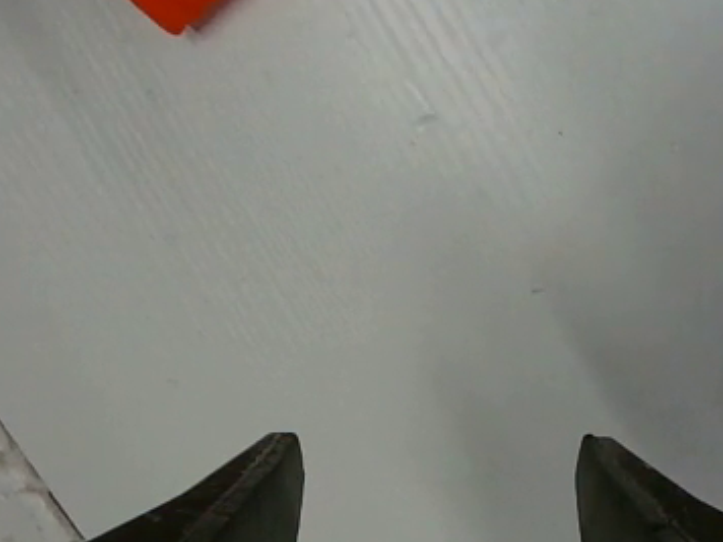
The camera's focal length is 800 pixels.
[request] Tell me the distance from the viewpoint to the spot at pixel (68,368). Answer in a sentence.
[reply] The spot at pixel (68,368) lies at roughly 11.7in from the camera.
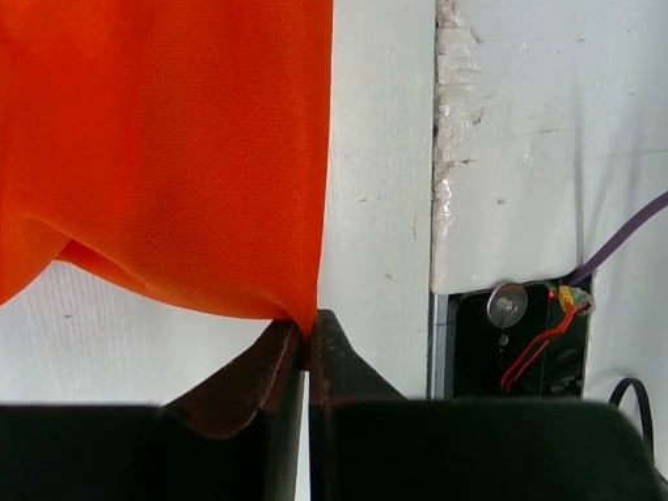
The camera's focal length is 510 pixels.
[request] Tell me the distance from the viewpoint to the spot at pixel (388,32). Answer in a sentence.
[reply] The spot at pixel (388,32) lies at roughly 10.2in from the camera.
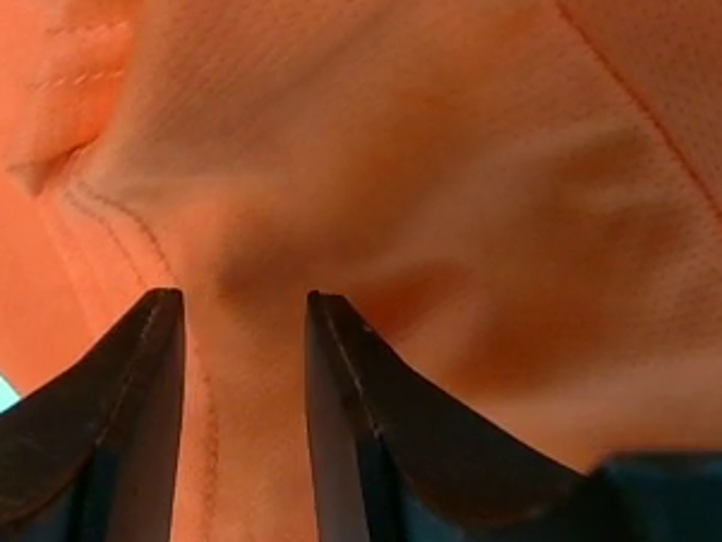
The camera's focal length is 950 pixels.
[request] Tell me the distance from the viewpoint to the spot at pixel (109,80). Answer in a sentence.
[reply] The spot at pixel (109,80) lies at roughly 4.8in from the camera.
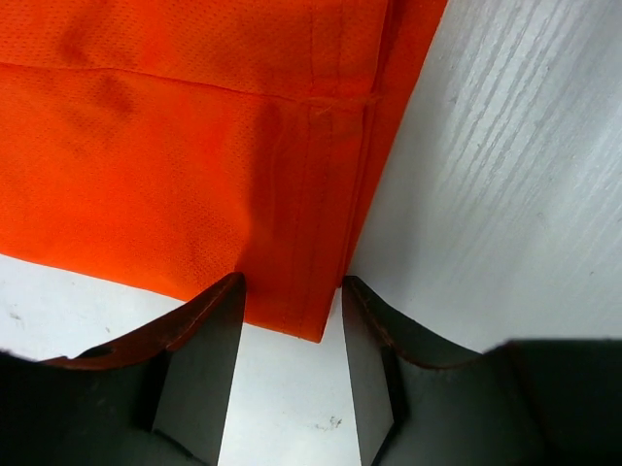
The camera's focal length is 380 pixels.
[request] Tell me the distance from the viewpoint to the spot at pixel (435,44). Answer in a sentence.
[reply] The spot at pixel (435,44) lies at roughly 4.1in from the camera.
